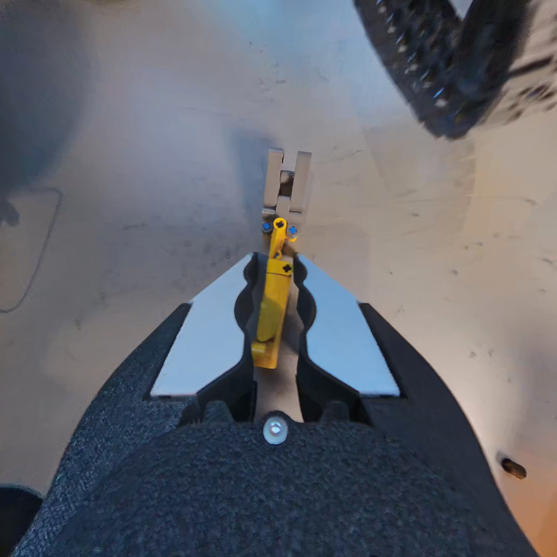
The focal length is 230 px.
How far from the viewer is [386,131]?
0.17 meters

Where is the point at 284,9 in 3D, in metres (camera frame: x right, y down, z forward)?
(0.005, -0.206, 0.179)

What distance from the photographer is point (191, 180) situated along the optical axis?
0.16 metres

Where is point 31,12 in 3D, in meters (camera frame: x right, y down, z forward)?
(-0.186, -0.200, 0.176)

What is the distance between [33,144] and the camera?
6.49 inches

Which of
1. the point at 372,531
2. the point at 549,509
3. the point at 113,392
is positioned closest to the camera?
the point at 372,531

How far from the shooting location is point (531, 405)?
148 mm

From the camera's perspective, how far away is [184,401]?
6.0 centimetres

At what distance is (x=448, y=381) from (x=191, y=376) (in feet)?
0.53

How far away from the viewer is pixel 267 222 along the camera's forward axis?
0.15 metres

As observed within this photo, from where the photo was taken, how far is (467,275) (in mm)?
157

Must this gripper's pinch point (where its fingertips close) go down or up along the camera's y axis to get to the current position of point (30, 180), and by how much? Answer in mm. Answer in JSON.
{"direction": "up", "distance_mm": 53}

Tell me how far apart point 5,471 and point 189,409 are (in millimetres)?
183

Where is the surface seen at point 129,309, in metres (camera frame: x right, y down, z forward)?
(-0.097, 0.020, 0.153)

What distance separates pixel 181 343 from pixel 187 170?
135mm

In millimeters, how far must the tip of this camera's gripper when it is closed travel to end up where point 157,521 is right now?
128

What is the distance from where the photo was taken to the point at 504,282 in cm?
15.7

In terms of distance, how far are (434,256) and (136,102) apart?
0.24 meters

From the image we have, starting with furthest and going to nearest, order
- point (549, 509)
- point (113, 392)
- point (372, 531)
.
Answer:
point (549, 509), point (113, 392), point (372, 531)

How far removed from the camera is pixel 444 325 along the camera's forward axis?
0.504ft

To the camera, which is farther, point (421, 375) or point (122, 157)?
point (122, 157)

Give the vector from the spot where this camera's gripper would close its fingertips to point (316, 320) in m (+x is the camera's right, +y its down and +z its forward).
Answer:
(0.014, 0.030, -0.067)

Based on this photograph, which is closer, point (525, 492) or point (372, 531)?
point (372, 531)

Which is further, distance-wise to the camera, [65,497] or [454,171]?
[454,171]

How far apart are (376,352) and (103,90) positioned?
245mm

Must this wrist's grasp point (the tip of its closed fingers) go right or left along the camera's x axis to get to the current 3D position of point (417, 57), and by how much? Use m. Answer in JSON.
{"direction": "right", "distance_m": 0.048}

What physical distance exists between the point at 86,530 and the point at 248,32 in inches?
10.50
